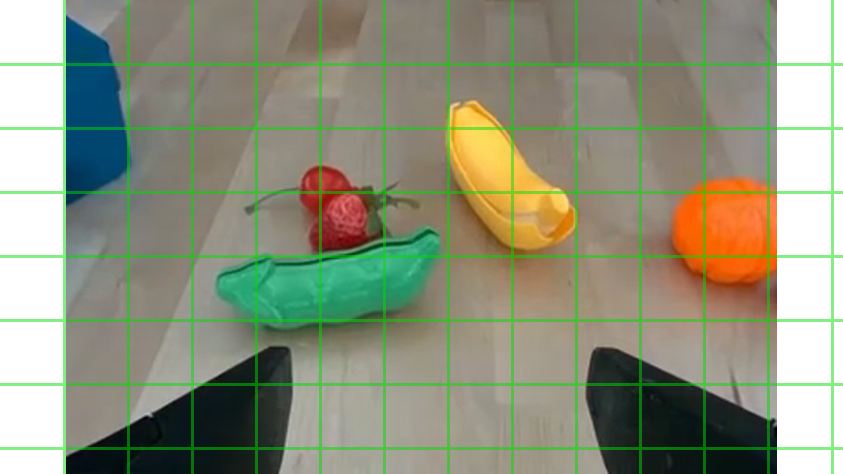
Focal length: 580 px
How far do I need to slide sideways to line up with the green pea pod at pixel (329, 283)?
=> 1.3 in left
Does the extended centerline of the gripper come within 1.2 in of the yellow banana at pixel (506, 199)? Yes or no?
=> no
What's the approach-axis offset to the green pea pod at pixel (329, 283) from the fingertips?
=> 4.6 in
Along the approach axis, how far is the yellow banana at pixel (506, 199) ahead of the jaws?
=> 6.3 in
